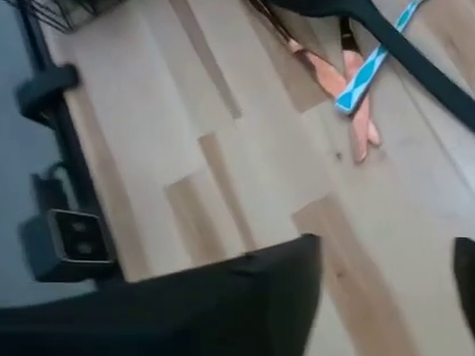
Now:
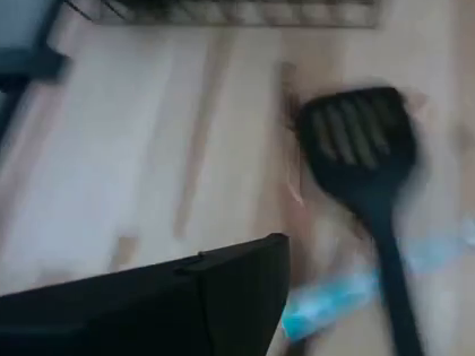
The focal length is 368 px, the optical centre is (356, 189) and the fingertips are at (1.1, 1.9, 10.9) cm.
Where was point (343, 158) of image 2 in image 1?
out of view
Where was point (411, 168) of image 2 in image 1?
out of view
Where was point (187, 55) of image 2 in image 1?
[161, 17]
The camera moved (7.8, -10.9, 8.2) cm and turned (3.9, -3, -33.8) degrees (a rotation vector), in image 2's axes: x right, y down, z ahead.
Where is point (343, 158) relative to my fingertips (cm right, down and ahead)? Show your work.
Match in image 1: out of view, so can't triangulate
Depth by eye ≈ 25.1 cm
Right of the camera = (x − centre x) × depth / focal length = (343 − 356) × 25.1 / 368 = -0.9 cm
Down from the camera = (y − centre y) × depth / focal length = (158 − 189) × 25.1 / 368 = -2.1 cm
Offset = (right, down, depth) − fingertips = (-0.9, -2.1, 25.1) − (1.1, 1.9, 10.9) = (-2.0, -4.0, 14.2) cm
Between the fingers? no
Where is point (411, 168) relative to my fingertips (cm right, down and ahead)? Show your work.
Match in image 1: out of view, so can't triangulate
Depth by eye ≈ 25.3 cm
Right of the camera = (x − centre x) × depth / focal length = (411 − 356) × 25.3 / 368 = 3.8 cm
Down from the camera = (y − centre y) × depth / focal length = (168 − 189) × 25.3 / 368 = -1.4 cm
Offset = (right, down, depth) − fingertips = (3.8, -1.4, 25.3) − (1.1, 1.9, 10.9) = (2.7, -3.3, 14.4) cm
Between the fingers? no
